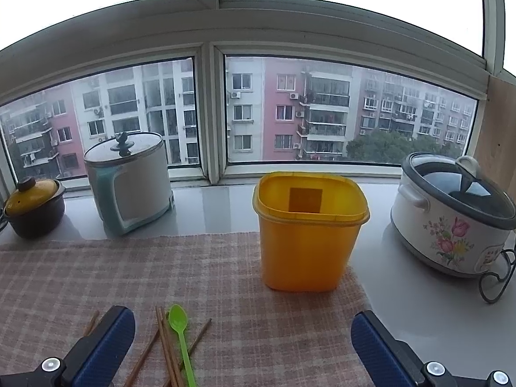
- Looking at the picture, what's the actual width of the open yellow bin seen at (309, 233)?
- 0.124 m.
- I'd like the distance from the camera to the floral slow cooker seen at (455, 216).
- 0.323 m.
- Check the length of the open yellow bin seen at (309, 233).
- 0.173 m.
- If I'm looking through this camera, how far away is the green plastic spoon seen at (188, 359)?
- 0.294 m.
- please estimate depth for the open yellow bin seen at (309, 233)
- 0.308 m.
